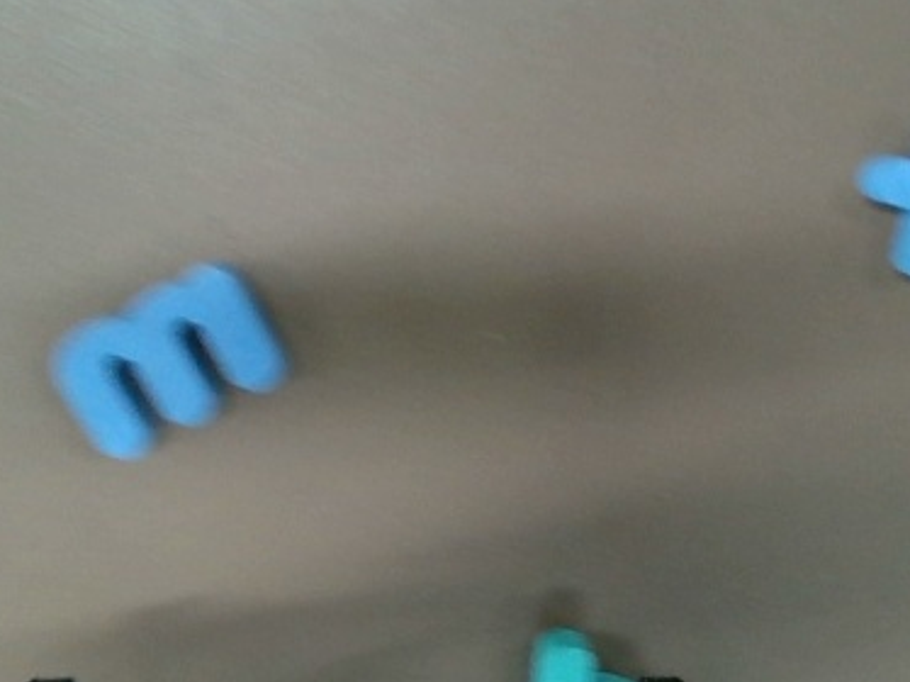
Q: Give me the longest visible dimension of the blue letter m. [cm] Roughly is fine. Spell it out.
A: four centimetres
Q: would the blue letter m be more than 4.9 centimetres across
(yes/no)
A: no
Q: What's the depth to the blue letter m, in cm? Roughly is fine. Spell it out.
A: seventeen centimetres
